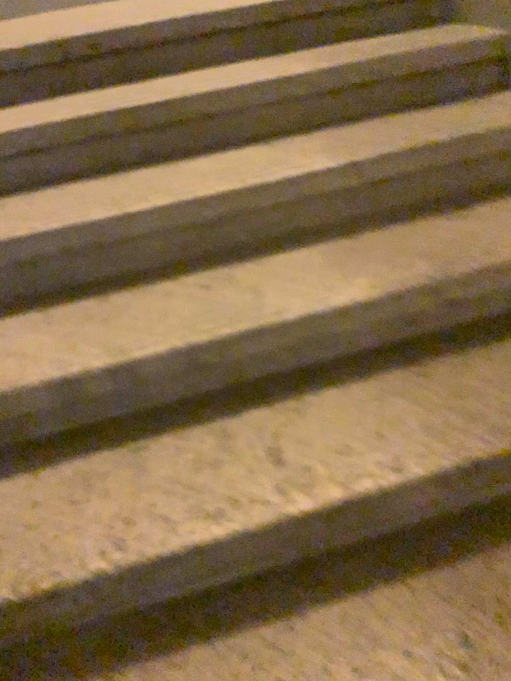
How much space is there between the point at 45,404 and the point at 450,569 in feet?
2.57

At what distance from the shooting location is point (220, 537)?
2.96 ft

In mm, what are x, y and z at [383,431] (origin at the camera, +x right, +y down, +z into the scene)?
(230, 174, 1026)

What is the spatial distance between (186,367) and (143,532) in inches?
12.3

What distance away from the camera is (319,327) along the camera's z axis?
3.78ft

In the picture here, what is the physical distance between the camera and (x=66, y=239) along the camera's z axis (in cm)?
130

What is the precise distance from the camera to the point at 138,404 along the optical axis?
1.16 m

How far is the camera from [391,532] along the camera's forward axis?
99cm

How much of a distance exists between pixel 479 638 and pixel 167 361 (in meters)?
0.67

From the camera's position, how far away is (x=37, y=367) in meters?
1.07

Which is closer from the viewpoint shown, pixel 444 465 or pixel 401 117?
pixel 444 465

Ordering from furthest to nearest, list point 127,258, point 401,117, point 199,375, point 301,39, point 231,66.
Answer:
point 301,39, point 231,66, point 401,117, point 127,258, point 199,375

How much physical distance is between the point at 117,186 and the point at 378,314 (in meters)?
0.70

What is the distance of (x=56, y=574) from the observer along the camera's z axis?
2.85 ft

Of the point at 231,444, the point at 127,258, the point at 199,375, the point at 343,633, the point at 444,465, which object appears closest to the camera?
the point at 343,633

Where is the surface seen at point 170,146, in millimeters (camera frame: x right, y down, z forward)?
(-227, -505, 1555)

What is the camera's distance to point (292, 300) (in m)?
1.15

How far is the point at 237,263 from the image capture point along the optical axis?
1326 millimetres

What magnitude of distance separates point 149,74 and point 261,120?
424 mm

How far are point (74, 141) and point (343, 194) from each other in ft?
2.32

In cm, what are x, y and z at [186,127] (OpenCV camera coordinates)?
(-18, -55, 155)

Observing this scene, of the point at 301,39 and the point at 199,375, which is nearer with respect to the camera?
the point at 199,375

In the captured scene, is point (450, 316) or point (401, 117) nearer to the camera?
point (450, 316)
